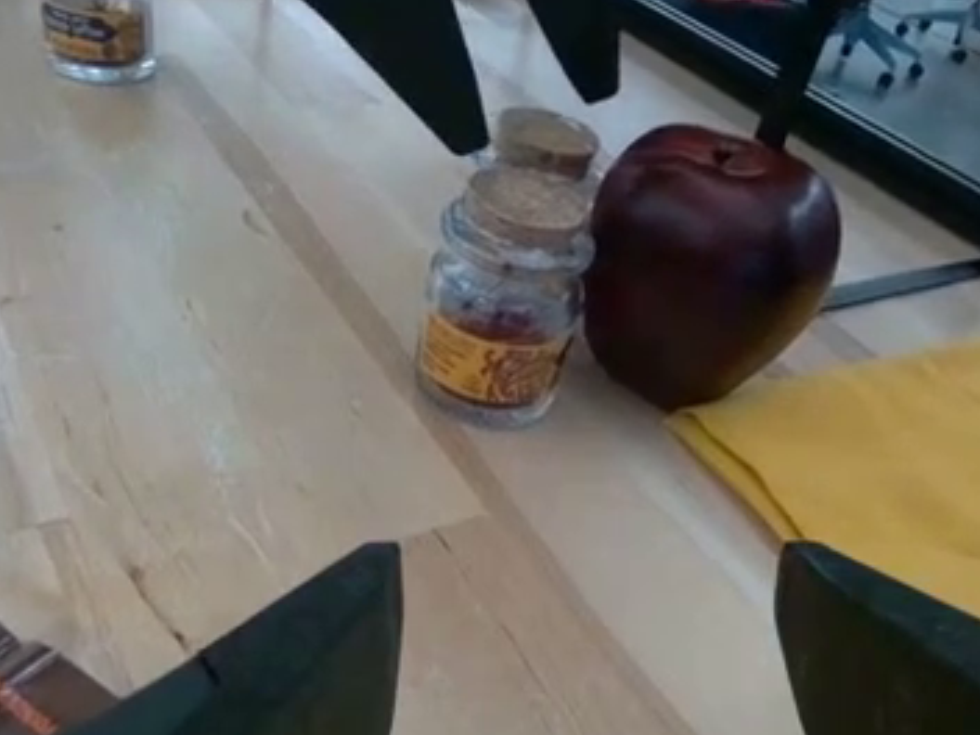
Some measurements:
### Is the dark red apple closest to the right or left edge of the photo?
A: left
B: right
B

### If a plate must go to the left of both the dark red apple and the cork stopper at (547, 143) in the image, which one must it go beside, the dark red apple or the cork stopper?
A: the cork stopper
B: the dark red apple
A

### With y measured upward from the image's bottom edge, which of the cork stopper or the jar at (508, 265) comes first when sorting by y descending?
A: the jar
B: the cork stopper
B

